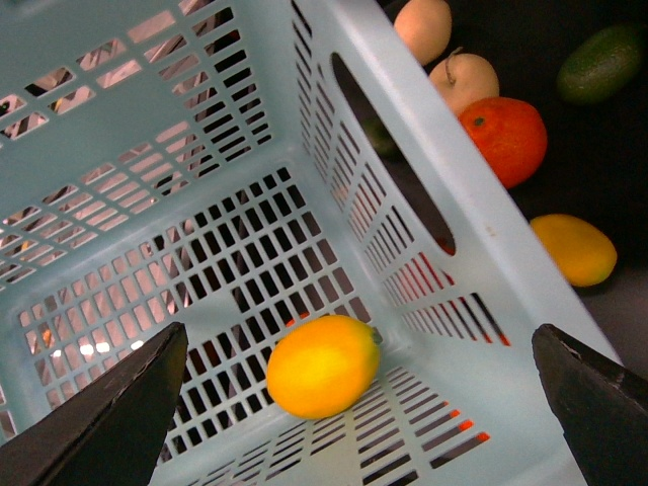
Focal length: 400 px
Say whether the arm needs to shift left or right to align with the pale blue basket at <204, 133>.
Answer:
left
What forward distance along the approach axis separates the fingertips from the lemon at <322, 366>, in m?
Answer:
roughly 0.117 meters
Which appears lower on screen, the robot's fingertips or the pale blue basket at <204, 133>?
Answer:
the robot's fingertips
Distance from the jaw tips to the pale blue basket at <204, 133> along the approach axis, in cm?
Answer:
roughly 22.1 centimeters
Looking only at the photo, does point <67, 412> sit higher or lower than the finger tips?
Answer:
lower
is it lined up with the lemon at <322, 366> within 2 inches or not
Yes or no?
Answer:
no
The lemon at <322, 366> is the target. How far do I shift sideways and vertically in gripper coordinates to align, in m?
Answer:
left 0.009 meters, down 0.132 meters
